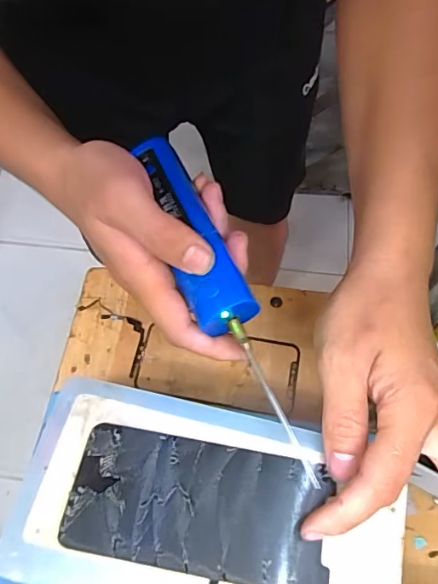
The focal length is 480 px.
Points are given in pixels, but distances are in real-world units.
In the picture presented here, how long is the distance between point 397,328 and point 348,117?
157mm

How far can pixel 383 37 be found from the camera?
29.4 centimetres

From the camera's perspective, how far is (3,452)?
1.076m

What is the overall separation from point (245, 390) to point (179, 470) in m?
0.167

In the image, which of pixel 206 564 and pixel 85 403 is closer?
pixel 206 564

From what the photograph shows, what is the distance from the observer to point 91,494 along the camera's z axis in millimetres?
249

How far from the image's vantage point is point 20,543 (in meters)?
0.241

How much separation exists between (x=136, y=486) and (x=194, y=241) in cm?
13.4

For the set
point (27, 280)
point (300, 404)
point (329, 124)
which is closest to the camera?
point (300, 404)

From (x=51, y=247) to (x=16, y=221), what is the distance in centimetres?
11.5

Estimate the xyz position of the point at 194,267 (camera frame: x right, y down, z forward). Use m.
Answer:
(-0.013, -0.013, 0.266)

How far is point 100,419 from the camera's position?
0.272 meters

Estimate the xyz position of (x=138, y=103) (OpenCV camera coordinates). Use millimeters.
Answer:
(-89, -208, 538)

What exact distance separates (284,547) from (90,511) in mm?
100

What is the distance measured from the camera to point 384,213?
277 mm

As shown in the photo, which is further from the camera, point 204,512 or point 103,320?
point 103,320

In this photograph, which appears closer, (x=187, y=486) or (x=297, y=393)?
(x=187, y=486)

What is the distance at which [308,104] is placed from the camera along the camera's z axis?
642 millimetres

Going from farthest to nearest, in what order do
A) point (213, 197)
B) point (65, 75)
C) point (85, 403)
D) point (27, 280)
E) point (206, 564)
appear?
point (27, 280), point (65, 75), point (213, 197), point (85, 403), point (206, 564)

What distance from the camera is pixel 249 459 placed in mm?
259

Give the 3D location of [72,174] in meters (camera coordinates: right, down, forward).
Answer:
(-0.083, -0.066, 0.275)

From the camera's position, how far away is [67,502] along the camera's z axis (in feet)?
0.807

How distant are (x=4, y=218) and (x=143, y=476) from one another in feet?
4.047
